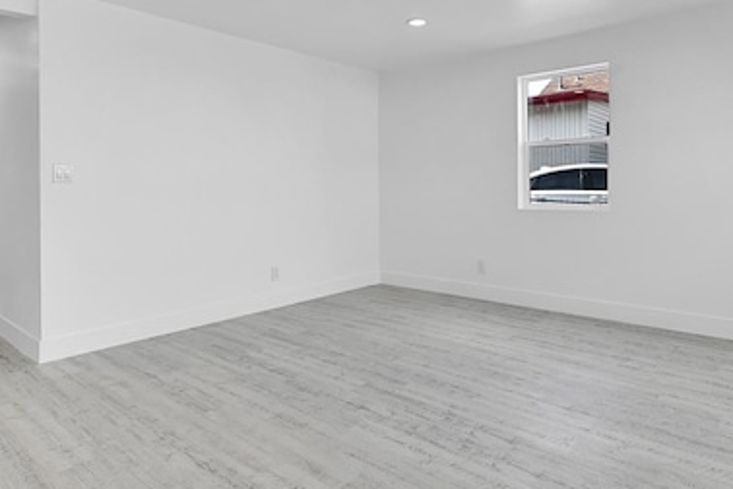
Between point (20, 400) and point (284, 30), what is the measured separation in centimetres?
317

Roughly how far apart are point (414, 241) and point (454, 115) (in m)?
1.48

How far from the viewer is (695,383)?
9.71 feet

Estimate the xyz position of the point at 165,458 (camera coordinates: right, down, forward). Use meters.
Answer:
(-0.85, 0.90, 2.34)

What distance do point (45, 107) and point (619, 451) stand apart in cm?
391

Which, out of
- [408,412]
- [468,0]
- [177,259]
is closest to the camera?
[408,412]

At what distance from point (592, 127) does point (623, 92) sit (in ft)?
1.41

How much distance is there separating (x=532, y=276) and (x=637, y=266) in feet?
3.10

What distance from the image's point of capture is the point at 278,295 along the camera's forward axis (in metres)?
4.99

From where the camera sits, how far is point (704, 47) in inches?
139

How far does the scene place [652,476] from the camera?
6.84 ft

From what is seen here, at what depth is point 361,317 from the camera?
458cm

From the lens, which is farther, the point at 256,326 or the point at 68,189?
the point at 256,326

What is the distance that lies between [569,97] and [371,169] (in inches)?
93.3

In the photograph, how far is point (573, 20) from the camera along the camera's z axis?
3.82m

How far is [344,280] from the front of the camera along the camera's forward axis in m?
5.66

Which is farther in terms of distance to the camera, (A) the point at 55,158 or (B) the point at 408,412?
(A) the point at 55,158

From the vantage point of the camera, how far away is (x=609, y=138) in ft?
13.5

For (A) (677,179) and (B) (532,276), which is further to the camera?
(B) (532,276)

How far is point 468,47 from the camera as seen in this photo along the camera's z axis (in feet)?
15.3

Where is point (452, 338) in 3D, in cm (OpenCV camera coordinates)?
(67, 69, 393)

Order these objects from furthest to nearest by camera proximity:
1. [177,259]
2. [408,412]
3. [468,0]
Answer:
[177,259] → [468,0] → [408,412]

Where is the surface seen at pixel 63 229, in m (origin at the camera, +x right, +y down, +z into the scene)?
(-2.08, -0.13, 3.58)
